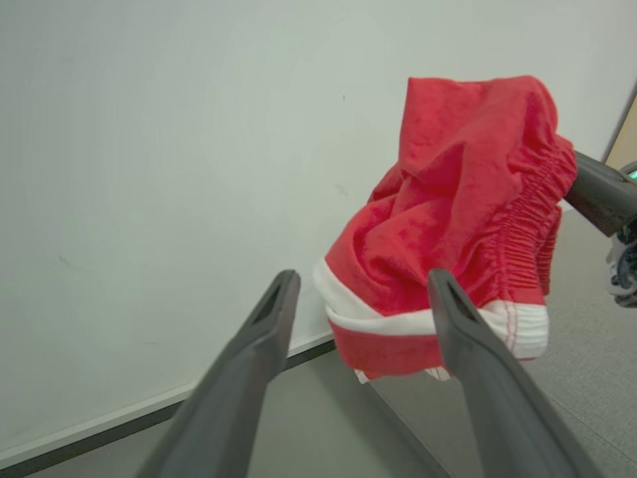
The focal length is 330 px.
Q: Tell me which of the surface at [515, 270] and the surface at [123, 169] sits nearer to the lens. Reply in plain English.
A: I'd say the surface at [515, 270].
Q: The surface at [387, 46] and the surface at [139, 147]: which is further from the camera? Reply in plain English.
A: Probably the surface at [387, 46].
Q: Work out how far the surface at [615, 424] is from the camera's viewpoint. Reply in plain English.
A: It's 32.3 cm away.
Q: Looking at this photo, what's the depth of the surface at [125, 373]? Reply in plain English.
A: About 56.0 cm.
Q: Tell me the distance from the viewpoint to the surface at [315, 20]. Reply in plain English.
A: Around 48.8 cm.
